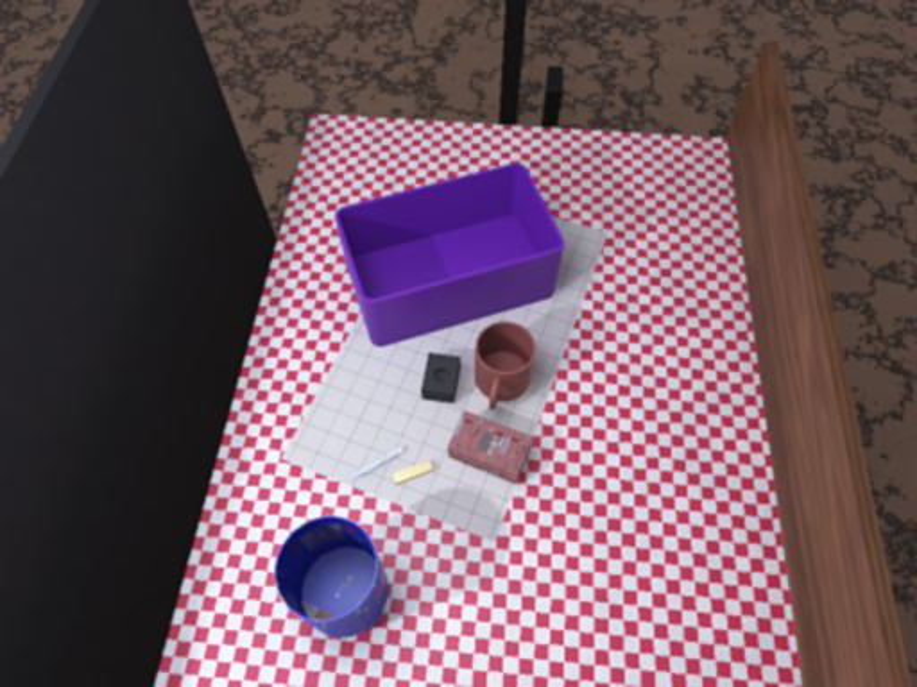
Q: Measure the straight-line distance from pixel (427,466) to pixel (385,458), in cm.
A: 6.3
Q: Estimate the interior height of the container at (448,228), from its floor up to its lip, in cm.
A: 12.8
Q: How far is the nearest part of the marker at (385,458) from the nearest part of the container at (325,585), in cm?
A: 9.9
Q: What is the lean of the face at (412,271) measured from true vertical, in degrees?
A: 90
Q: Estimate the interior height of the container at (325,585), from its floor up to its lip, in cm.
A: 14.9
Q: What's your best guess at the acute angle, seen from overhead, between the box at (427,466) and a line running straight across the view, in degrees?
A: 22
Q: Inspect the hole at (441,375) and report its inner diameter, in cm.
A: 2.6
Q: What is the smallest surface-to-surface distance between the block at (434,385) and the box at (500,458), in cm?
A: 3.5
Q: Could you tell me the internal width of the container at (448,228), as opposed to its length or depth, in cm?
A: 18.5
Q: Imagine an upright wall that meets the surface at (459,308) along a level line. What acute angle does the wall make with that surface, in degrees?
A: 0
